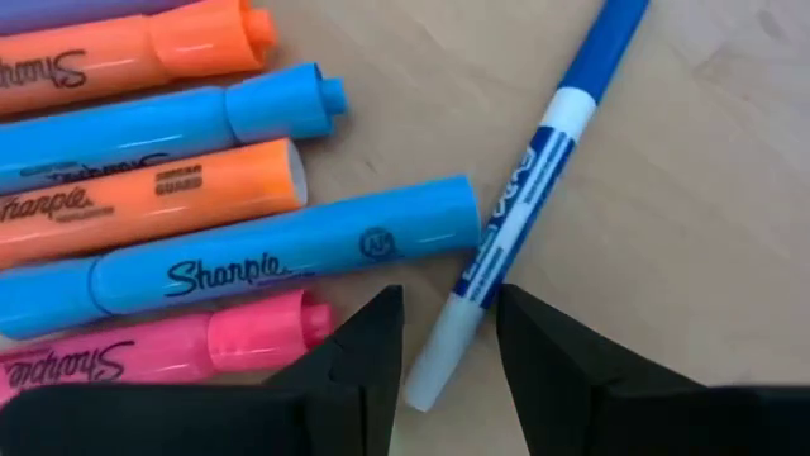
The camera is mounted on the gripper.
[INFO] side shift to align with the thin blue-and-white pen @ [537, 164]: 2.1 cm right.
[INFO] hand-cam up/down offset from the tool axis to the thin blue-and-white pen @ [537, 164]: 3.6 cm up.
